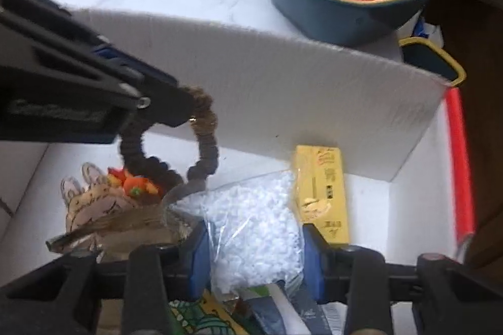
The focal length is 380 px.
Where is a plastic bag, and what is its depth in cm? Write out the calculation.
Position in the image: (254, 230)
Endpoints: (229, 184), (250, 287)
Apparent span = √((250 − 229)² + (287 − 184)²) = 105 px
Real span ≈ 4.2 cm
Depth = focal length × real span / apparent span = 380 × 4.2 / 105 = 15.2 cm
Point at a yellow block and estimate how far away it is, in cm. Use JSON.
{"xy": [319, 168], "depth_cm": 24.5}
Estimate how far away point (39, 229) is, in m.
0.23
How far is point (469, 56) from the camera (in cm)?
164.8
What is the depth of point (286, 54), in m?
0.21
